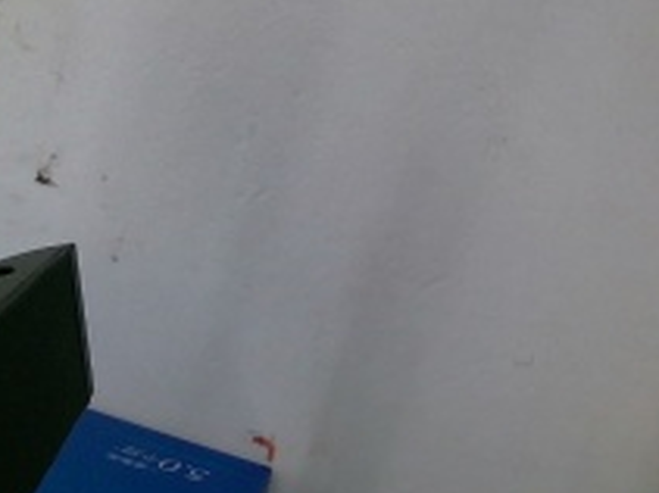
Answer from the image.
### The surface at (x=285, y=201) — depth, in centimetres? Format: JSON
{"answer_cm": 25.6}

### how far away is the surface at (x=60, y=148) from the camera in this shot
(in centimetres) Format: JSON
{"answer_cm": 26.4}

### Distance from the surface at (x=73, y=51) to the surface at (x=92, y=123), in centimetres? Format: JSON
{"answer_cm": 2.9}

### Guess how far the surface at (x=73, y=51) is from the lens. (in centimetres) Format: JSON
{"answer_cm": 26.3}

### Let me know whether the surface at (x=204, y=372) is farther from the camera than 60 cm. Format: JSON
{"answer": false}

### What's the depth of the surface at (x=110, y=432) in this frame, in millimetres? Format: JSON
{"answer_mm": 248}

